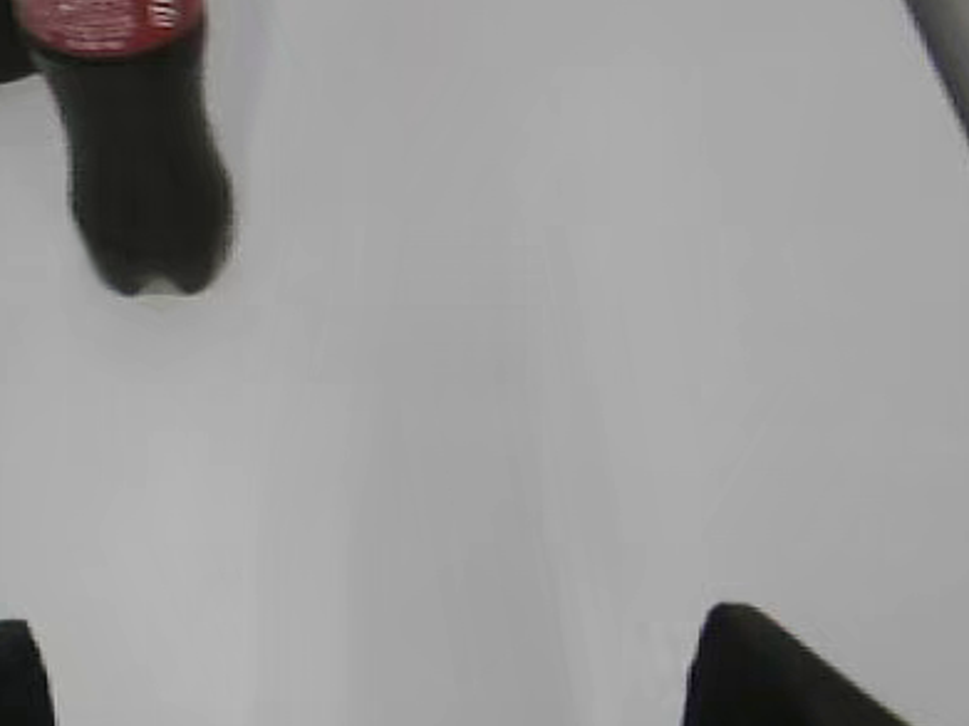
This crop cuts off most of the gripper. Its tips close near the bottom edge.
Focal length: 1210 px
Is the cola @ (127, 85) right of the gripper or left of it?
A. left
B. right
A
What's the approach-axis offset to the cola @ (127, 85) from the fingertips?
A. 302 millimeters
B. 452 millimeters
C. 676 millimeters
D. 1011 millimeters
A
